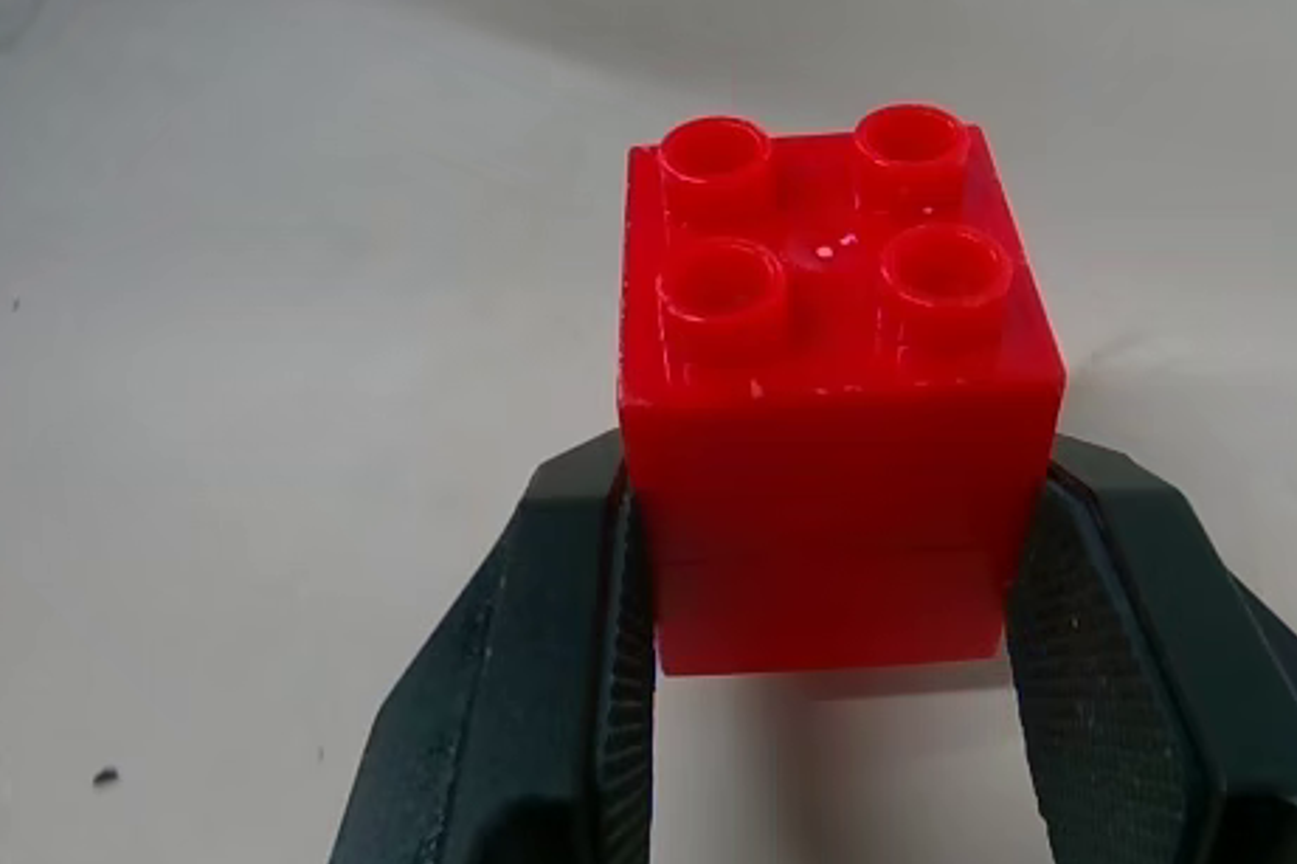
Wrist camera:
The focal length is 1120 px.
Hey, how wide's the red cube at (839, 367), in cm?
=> 3.0 cm.
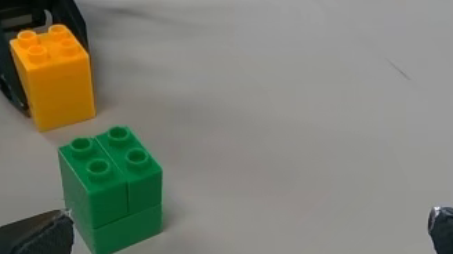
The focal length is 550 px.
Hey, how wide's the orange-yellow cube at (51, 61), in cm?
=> 3.2 cm.
